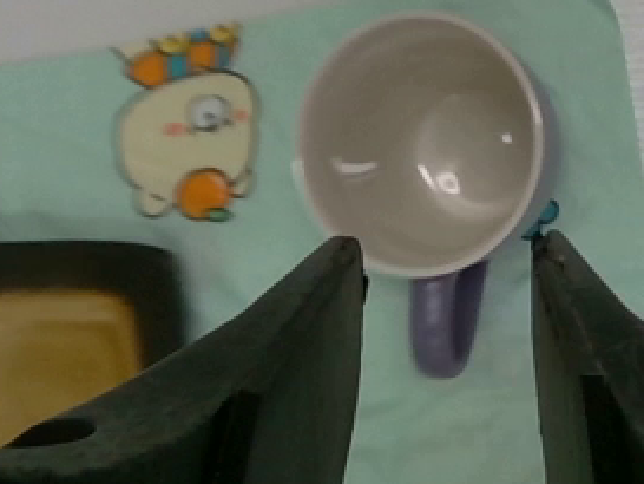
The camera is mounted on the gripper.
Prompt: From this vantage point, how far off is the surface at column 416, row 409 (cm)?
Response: 40.5 cm

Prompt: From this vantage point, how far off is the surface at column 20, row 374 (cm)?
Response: 47.2 cm

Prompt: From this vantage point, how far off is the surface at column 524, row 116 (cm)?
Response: 31.2 cm

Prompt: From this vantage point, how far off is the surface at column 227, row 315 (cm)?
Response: 43.9 cm

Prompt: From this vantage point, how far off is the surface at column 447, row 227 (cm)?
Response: 33.5 cm

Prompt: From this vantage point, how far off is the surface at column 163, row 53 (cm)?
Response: 45.3 cm

